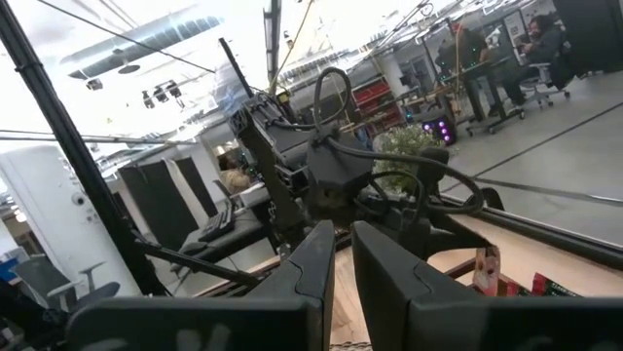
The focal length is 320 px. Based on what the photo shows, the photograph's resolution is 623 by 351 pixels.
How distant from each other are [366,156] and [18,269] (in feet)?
12.75

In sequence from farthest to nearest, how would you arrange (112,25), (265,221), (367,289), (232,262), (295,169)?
(112,25)
(265,221)
(232,262)
(295,169)
(367,289)

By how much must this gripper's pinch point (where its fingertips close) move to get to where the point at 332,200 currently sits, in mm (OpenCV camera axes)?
(9, 4, 220)

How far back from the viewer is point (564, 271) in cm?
41.0

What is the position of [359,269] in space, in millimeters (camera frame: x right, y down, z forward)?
(14, 27, 93)

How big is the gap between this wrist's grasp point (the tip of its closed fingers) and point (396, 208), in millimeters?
255

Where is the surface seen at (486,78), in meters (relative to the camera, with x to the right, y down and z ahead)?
(2.249, -1.301, 4.086)

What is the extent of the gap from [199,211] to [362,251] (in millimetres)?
3361

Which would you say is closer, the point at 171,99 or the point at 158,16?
the point at 158,16

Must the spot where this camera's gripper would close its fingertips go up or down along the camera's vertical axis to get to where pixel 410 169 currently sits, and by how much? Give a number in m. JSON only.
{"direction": "up", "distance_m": 0.029}

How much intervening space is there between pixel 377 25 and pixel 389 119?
4.065 feet

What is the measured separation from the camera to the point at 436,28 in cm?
410.5

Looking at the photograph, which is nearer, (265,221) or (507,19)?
(265,221)

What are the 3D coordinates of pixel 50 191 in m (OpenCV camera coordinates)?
(-2.876, 0.142, 3.415)

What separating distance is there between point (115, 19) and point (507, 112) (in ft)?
15.82

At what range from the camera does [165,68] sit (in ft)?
13.23

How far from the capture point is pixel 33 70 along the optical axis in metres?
0.66

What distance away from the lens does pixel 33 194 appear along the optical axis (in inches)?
130.50

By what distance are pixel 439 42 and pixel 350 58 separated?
117.1cm

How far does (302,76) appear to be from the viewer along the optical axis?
13.942 ft

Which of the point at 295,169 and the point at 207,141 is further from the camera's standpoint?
the point at 207,141

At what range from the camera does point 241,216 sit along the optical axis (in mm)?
1361

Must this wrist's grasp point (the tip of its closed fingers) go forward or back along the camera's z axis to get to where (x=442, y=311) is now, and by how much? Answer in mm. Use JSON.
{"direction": "back", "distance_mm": 61}

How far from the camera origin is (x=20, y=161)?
10.879 feet

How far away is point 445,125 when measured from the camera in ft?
13.94

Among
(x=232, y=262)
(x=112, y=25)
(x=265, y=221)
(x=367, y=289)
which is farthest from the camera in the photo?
(x=112, y=25)

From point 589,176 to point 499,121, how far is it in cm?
205.3
